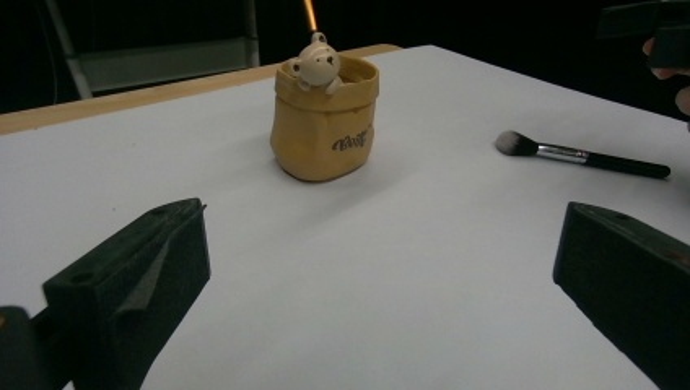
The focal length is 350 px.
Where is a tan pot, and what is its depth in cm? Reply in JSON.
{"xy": [323, 134], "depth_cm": 25.3}
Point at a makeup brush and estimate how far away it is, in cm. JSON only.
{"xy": [513, 143], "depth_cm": 33.3}
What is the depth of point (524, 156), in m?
0.342
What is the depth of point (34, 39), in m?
1.313
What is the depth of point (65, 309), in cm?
5.4
